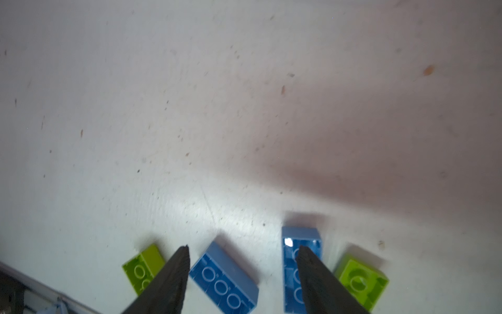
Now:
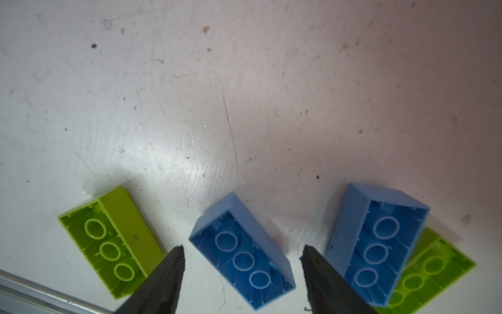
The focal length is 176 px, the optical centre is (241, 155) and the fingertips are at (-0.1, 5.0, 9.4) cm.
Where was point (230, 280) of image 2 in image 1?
[215, 301]
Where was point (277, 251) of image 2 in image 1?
[246, 280]
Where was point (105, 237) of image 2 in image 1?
[144, 277]
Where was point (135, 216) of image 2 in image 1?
[161, 262]
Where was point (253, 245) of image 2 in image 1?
[225, 276]
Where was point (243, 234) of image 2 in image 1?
[218, 269]
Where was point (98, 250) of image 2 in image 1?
[141, 286]
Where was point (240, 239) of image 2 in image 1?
[217, 272]
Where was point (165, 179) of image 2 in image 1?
[176, 236]
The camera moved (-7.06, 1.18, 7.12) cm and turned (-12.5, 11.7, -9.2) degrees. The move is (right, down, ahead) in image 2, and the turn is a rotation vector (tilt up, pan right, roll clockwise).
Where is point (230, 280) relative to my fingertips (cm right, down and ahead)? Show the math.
In image 1: (215, 301)
Lens distortion: small
With the camera's turn undone = (215, 301) rotated by (12.5, -11.7, 9.2) degrees = (164, 244)
Shift in x = 164 − 230 = -66 px
Pixels from centre = 164 − 241 = -77 px
Depth = (focal length × move right − pixels from centre × move ahead) / shift = (176 × (-7.06) − (-77) × 7.12) / (-66) = (-1242.56 − (-548.24)) / (-66) = -694.32 / (-66) = 10.5 cm
Right of the camera ≈ -0.6 cm
Down from the camera ≈ 6.9 cm
Offset = (right, down, depth) − fingertips = (-0.6, 6.9, 10.5) − (-0.1, 5.0, 9.4) = (-0.5, 1.9, 1.1) cm
Between the fingers? no
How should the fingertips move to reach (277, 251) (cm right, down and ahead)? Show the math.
In image 1: (246, 280)
Lens distortion: small
With the camera's turn undone = (246, 280) rotated by (12.5, -11.7, 9.2) degrees = (196, 228)
Shift in x = 196 − 277 = -81 px
Pixels from centre = 196 − 241 = -45 px
Depth = (focal length × move right − pixels from centre × move ahead) / shift = (176 × (-7.06) − (-45) × 7.12) / (-81) = (-1242.56 − (-320.4)) / (-81) = -922.16 / (-81) = 11.4 cm
Right of the camera ≈ 2.4 cm
Down from the camera ≈ 5.8 cm
Offset = (right, down, depth) − fingertips = (2.4, 5.8, 11.4) − (-0.1, 5.0, 9.4) = (2.5, 0.8, 2.0) cm
Between the fingers? maybe
